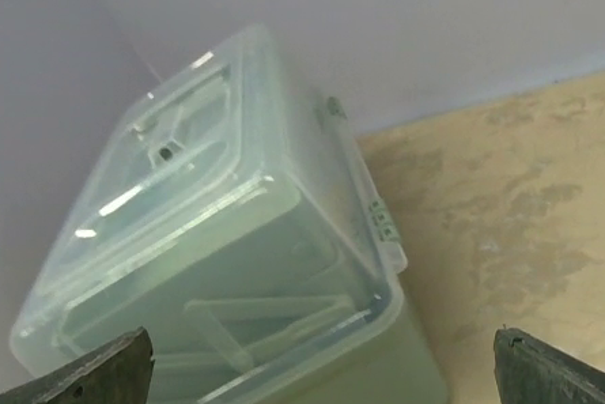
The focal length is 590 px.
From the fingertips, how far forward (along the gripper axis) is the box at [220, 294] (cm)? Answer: About 11.4 centimeters
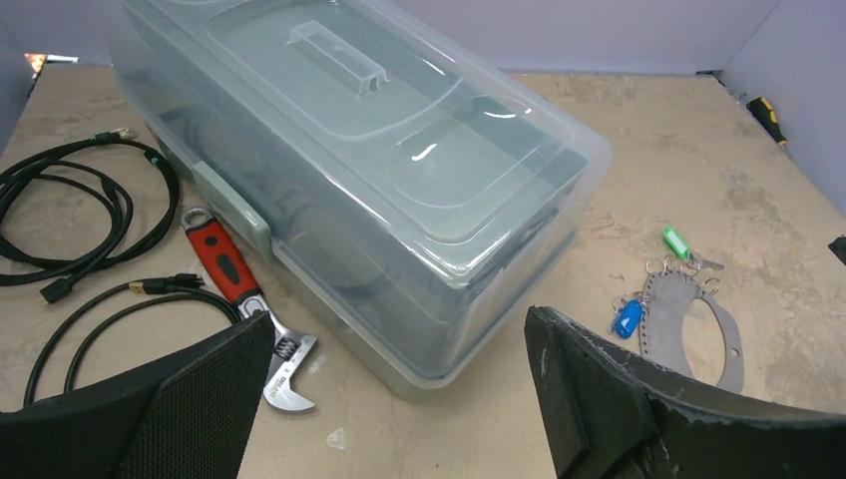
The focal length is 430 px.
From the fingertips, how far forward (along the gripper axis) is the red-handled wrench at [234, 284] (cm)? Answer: About 16.4 centimeters
